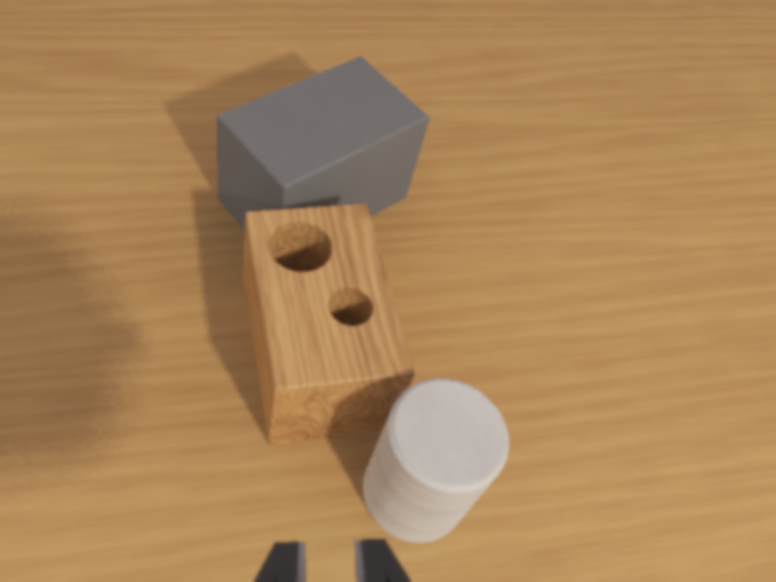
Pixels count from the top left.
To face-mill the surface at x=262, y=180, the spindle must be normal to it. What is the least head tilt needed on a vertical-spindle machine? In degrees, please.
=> 89
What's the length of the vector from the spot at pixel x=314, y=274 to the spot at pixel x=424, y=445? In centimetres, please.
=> 7
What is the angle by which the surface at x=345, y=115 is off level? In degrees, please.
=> 0
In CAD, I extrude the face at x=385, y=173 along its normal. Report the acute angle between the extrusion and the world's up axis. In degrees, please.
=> 90
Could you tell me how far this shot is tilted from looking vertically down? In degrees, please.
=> 37
